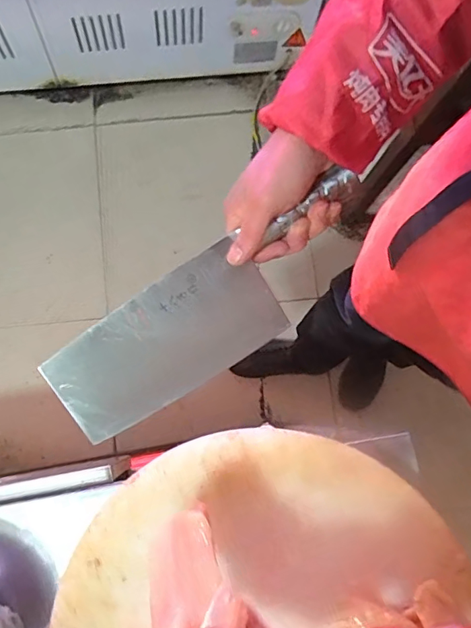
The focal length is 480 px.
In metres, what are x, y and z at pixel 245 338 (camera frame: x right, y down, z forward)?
(0.006, 0.024, 0.452)

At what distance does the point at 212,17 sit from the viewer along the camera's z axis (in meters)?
1.252

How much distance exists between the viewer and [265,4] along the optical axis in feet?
4.102

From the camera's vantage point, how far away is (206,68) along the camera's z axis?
1.430m

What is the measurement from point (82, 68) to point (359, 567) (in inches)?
54.57

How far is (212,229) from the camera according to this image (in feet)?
4.740

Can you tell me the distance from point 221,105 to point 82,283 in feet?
2.252

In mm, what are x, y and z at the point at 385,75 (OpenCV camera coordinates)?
(111, -182, 393)

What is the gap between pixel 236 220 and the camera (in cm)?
43.1

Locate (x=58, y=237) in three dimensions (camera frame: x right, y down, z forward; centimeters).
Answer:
(-54.2, -22.8, 139.9)

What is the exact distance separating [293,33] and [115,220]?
69.9 cm

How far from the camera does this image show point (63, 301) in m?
1.338

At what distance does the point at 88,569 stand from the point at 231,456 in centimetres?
17.4

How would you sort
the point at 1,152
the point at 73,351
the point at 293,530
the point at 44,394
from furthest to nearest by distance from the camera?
1. the point at 1,152
2. the point at 44,394
3. the point at 293,530
4. the point at 73,351

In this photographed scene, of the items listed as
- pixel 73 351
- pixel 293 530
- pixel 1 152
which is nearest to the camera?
pixel 73 351

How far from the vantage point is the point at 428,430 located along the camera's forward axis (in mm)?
1337

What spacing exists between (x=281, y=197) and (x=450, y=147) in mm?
258

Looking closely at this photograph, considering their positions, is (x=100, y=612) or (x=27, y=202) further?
(x=27, y=202)

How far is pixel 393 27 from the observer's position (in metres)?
0.386

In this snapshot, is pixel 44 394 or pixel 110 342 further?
pixel 44 394

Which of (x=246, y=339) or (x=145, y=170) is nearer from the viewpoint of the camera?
(x=246, y=339)

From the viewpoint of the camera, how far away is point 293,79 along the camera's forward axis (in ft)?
1.325

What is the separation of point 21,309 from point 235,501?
1.070 metres
